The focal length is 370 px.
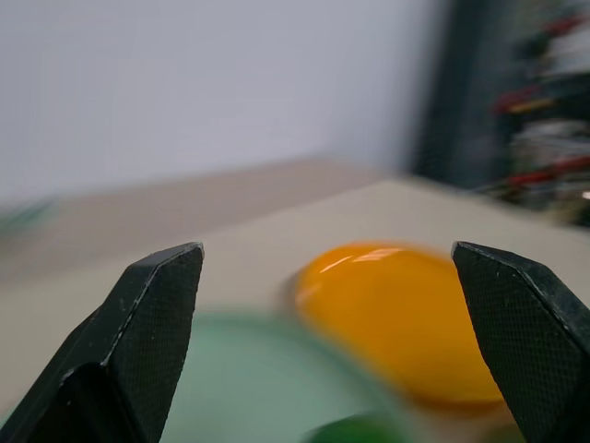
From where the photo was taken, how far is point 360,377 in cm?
22.7

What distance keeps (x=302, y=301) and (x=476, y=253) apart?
0.246m

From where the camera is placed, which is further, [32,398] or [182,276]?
[182,276]

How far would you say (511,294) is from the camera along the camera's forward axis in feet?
0.247

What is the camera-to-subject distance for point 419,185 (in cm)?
82.8

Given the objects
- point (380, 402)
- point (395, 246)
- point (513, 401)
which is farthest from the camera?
point (395, 246)

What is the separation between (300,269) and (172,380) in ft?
1.017

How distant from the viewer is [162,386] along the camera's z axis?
7.3 centimetres

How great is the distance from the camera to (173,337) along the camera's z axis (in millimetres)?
80

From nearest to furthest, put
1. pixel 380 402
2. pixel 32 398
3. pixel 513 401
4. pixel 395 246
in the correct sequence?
pixel 32 398
pixel 513 401
pixel 380 402
pixel 395 246

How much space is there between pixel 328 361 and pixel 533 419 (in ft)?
0.581

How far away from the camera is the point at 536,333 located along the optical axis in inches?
2.67

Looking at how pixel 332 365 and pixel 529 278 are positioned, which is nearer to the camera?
pixel 529 278

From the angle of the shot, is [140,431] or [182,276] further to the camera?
[182,276]

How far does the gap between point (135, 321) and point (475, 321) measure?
0.078m

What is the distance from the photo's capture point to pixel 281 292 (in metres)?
0.339

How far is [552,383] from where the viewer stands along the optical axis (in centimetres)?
6.3

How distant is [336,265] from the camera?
1.268ft

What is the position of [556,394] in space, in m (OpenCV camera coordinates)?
(0.046, 0.030, 0.063)

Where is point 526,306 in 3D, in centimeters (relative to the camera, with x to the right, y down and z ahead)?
(4.5, 1.7, 7.0)

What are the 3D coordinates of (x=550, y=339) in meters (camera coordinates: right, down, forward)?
(0.046, 0.021, 0.064)

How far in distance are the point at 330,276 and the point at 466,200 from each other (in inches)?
21.98
